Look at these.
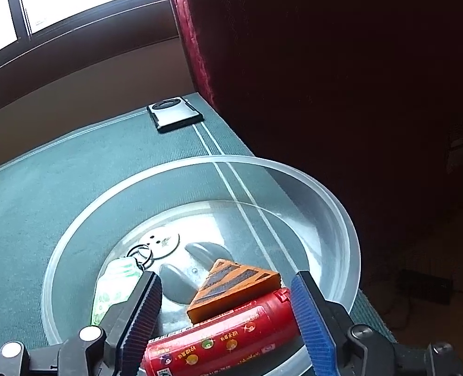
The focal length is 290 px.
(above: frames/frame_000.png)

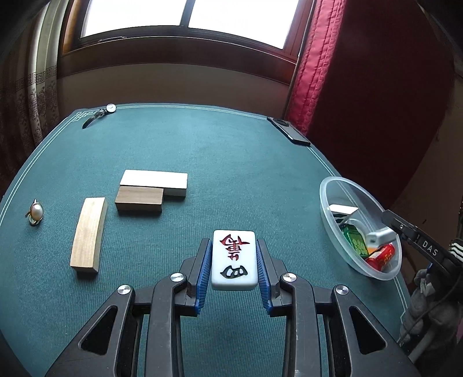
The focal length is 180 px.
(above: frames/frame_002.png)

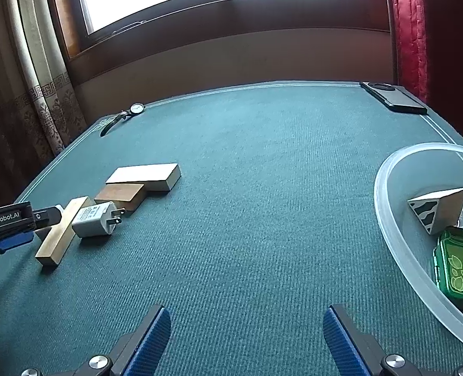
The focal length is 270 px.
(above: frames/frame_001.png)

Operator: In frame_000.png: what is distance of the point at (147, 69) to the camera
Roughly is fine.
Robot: 69 cm.
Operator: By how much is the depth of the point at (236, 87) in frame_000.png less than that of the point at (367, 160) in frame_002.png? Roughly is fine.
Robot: 9 cm.
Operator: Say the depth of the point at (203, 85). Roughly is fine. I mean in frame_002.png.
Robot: 59 cm.
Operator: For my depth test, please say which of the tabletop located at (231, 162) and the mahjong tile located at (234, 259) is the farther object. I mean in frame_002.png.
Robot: The tabletop.
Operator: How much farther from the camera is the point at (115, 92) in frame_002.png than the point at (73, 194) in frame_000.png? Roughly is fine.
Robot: 16 cm.
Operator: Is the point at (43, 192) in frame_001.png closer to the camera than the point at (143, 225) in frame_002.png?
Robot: No.
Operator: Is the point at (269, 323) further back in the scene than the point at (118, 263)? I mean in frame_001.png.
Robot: No.
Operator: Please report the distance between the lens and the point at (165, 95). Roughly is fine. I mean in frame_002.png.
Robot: 58 cm.
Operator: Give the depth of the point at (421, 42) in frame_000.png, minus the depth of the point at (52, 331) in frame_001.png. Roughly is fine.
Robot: 41 cm.
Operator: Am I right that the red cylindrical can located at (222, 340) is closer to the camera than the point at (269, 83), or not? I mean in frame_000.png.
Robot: Yes.
